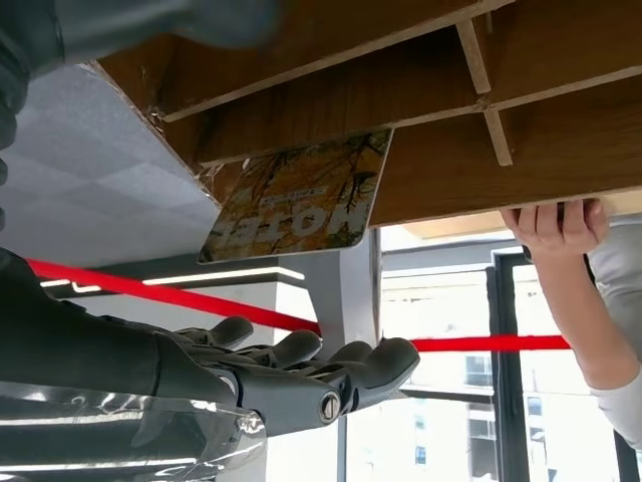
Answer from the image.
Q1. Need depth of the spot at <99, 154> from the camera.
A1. 2161 millimetres or so.

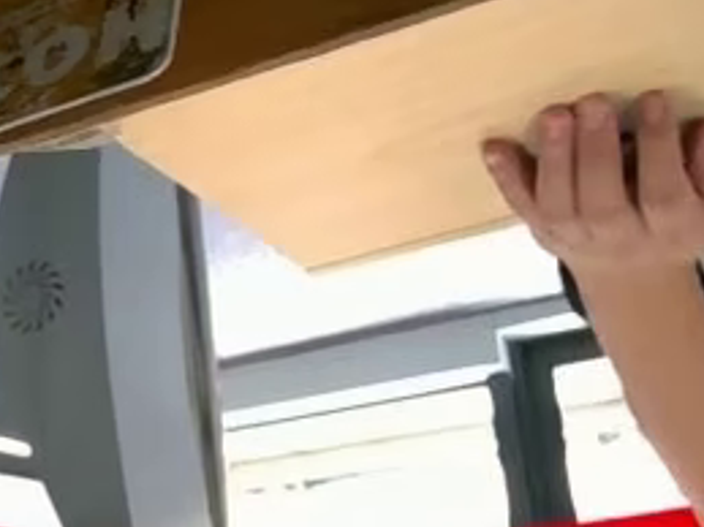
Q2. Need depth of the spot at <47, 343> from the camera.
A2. 1420 millimetres or so.

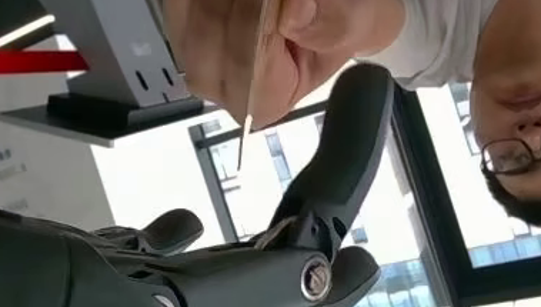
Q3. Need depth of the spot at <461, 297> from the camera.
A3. 3994 millimetres or so.

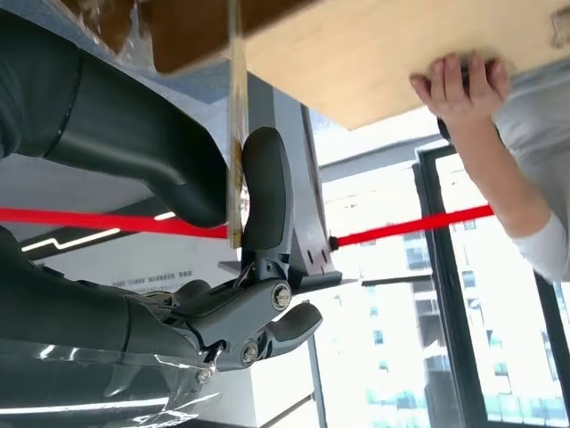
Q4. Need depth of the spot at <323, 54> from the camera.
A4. 427 millimetres or so.

